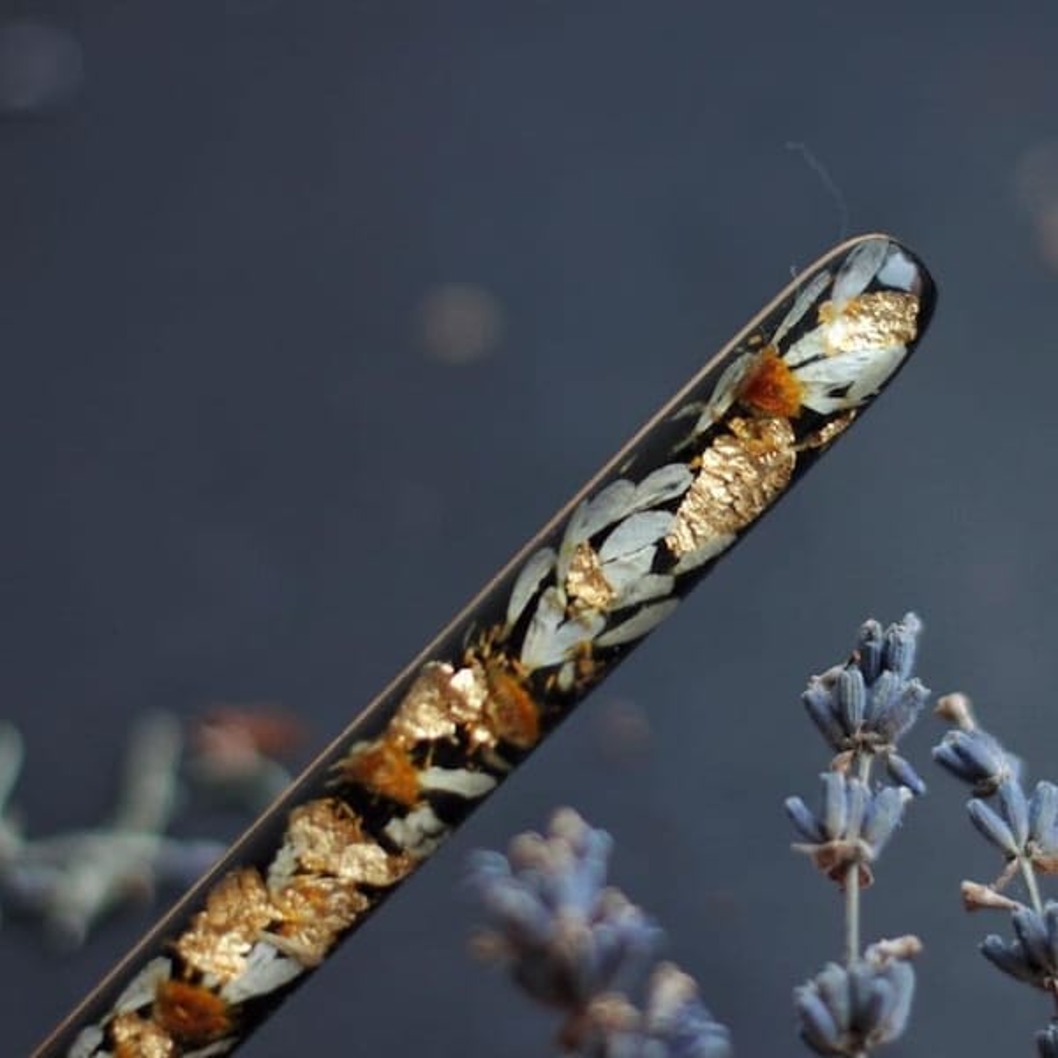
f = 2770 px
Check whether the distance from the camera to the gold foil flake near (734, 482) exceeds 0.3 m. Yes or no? No
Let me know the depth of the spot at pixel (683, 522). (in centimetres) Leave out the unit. 20.9
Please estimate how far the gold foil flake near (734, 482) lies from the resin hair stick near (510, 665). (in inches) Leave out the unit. 0.9
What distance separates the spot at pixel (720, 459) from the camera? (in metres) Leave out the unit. 0.209
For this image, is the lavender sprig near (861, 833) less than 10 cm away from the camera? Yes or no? No
